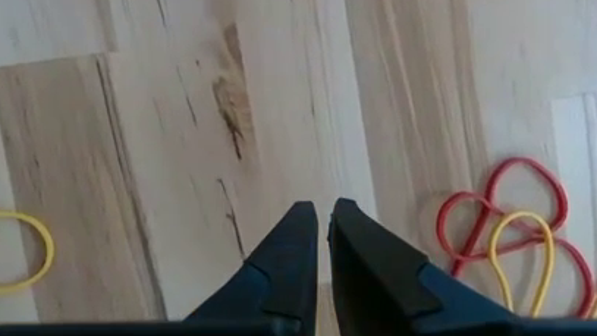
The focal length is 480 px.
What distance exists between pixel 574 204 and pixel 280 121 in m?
0.14

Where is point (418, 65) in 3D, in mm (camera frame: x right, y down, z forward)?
(49, -42, 196)

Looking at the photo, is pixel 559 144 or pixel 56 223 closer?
pixel 56 223

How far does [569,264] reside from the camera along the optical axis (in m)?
0.22

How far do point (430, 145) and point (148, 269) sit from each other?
122mm

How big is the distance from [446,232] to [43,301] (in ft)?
0.52

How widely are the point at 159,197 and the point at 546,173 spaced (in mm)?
166

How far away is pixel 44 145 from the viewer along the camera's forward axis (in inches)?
6.50

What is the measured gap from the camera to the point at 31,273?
0.549 ft

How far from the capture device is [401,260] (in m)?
0.08

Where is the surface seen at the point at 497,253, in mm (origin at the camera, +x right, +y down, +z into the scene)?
(86, 37, 211)

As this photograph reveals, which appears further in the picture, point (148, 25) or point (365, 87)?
point (365, 87)

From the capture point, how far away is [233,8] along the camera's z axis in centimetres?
17.6

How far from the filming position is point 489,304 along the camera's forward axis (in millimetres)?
64

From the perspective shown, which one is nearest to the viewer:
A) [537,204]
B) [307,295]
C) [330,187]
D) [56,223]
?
[307,295]

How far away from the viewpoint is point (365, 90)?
7.54 inches

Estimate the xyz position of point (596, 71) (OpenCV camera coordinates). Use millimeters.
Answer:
(135, -44, 216)

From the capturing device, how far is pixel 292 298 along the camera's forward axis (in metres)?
0.06

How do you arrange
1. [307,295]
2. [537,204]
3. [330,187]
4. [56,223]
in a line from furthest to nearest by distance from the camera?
[537,204], [330,187], [56,223], [307,295]

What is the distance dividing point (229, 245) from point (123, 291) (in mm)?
42

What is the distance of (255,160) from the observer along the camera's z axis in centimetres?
18.3

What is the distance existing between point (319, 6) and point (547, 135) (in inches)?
4.61

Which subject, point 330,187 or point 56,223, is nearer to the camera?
point 56,223
